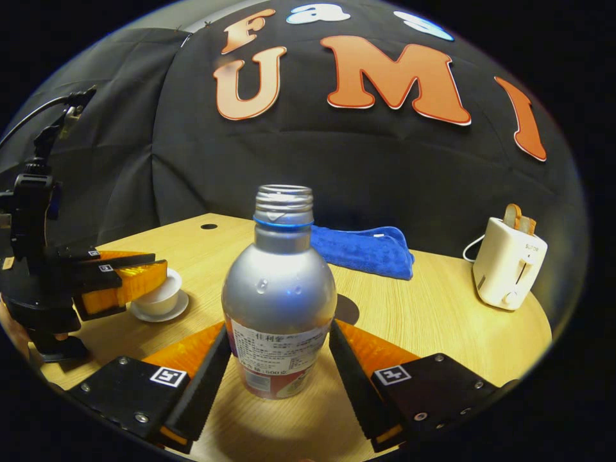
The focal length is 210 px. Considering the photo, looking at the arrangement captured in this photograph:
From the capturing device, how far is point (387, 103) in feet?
1.325

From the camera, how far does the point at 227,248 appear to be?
48.9cm

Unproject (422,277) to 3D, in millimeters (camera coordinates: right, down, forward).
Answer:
(277, 121, 427)

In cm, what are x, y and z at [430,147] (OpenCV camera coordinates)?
(31.9, -23.6, 41.6)

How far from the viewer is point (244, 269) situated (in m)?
0.094

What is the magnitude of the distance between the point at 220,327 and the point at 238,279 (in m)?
0.070

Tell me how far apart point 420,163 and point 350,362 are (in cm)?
52.4

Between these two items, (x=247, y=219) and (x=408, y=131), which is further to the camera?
(x=247, y=219)

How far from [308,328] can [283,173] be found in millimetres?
562

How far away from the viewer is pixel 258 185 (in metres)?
0.635

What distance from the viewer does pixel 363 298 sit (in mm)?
347

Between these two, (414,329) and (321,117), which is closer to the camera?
(414,329)

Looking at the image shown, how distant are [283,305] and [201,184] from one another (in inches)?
29.94

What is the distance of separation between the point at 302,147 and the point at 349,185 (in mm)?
176

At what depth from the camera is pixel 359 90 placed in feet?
1.345

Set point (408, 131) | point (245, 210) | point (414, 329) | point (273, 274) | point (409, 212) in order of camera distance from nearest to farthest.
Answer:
point (273, 274) < point (414, 329) < point (408, 131) < point (409, 212) < point (245, 210)

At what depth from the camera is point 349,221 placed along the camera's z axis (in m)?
0.595

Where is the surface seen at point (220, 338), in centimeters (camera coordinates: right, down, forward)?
(-5.6, 8.1, 11.0)

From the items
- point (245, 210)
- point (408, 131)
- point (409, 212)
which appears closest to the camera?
point (408, 131)

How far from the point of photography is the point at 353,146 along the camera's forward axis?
490mm

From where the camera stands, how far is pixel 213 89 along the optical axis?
51.7 centimetres

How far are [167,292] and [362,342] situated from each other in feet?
0.803

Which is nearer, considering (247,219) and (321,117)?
(321,117)
